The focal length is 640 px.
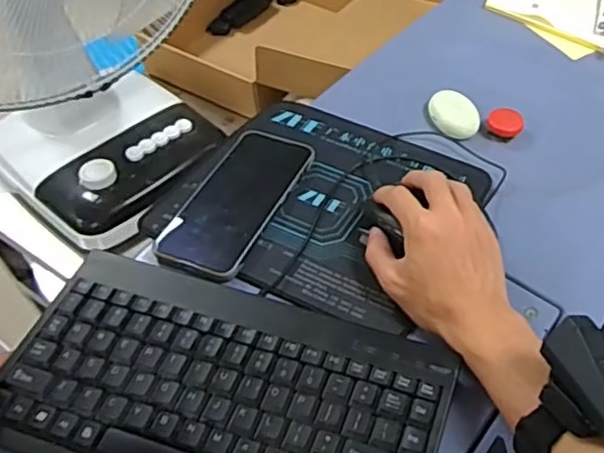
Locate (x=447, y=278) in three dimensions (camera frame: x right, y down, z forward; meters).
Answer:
(0.107, 0.038, 0.457)

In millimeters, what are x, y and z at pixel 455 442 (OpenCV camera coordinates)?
(104, 144, 428)

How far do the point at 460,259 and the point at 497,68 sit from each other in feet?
1.155

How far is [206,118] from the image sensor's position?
40.35 inches

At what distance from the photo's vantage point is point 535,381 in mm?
386

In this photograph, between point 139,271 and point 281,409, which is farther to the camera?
point 139,271

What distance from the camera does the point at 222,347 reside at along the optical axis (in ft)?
1.532

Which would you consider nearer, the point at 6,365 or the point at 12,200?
the point at 6,365

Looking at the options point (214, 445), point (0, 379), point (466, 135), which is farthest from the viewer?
point (466, 135)

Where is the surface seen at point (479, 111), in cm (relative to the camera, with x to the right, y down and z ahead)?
(19.5, -12.6, 67.4)

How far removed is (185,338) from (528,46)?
525 millimetres

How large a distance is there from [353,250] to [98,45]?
53.4 centimetres

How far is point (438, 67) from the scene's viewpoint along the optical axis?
0.724 m

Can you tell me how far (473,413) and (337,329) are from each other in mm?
112

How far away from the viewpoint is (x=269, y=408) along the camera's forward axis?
0.435 metres

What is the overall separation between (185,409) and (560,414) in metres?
0.238

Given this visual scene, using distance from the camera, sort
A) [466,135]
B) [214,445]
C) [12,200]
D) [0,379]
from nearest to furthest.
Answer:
[214,445]
[0,379]
[466,135]
[12,200]

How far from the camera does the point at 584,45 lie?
707 millimetres

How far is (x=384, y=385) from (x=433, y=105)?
354mm

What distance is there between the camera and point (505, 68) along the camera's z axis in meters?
0.715

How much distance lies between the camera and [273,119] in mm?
660

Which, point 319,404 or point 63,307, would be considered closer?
point 319,404

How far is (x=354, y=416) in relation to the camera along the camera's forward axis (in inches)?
16.67
